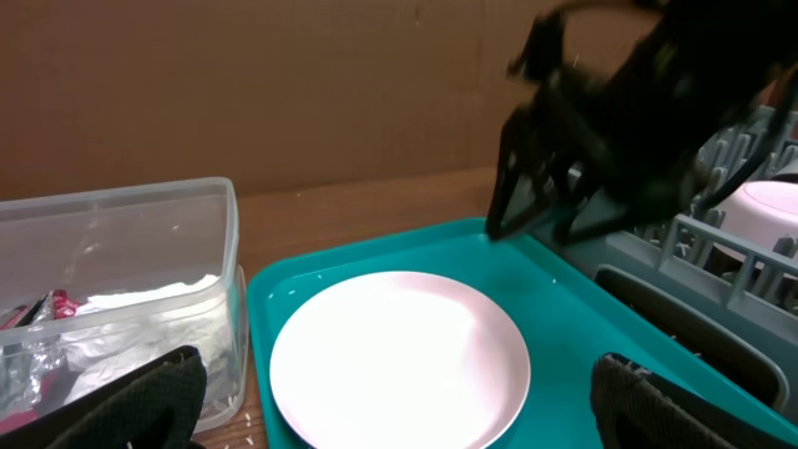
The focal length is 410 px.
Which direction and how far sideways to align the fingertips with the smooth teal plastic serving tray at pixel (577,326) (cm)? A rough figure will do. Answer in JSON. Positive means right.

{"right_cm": 15}

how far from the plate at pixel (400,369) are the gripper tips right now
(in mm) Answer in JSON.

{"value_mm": 219}

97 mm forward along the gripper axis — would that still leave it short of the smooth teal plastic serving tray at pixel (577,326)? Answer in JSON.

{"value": true}

